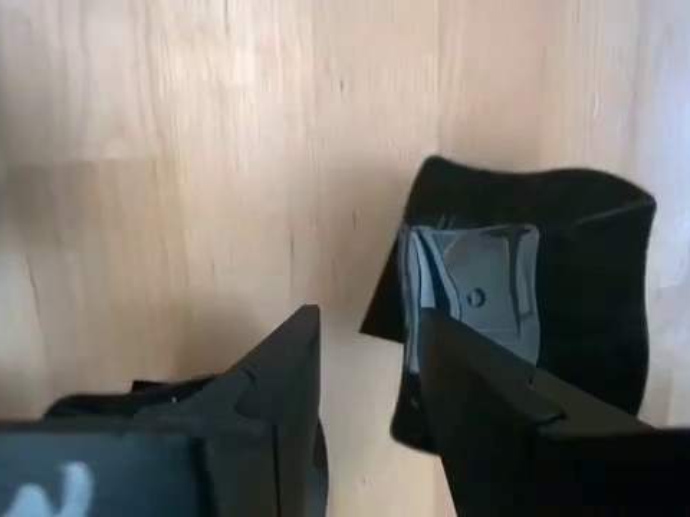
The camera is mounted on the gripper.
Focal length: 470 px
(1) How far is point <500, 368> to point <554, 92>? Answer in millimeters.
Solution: 154 mm or so.
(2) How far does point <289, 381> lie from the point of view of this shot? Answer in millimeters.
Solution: 69 mm from the camera.
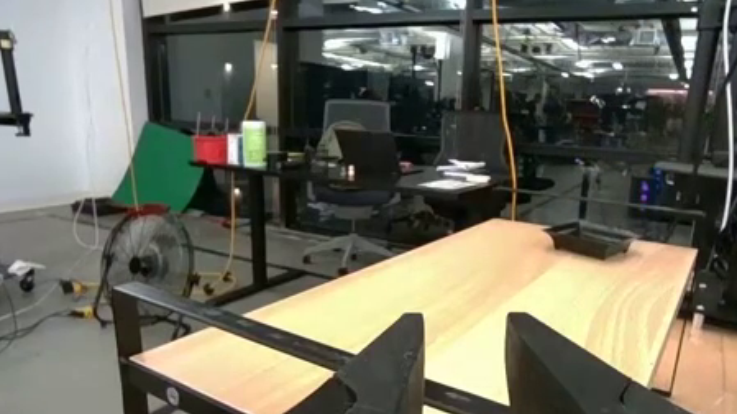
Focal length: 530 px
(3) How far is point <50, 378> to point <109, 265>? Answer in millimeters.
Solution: 635 mm or so.
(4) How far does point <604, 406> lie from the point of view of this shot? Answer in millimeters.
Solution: 63 mm from the camera.
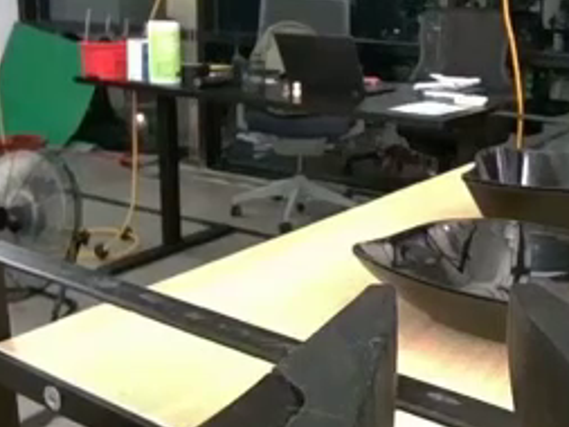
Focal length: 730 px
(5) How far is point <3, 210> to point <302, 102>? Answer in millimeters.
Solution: 1119 mm or so.
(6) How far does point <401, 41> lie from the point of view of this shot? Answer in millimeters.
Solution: 3590 mm from the camera.
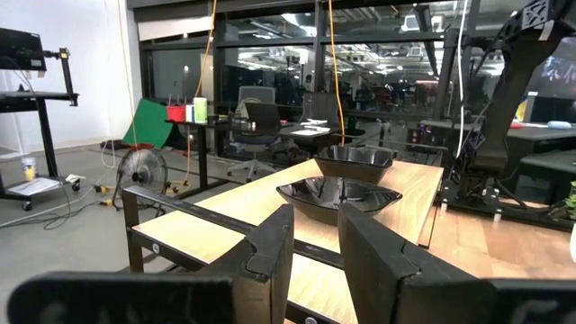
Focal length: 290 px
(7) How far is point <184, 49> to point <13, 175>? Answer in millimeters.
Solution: 2852 mm or so.
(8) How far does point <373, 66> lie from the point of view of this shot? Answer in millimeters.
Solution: 3639 mm from the camera.
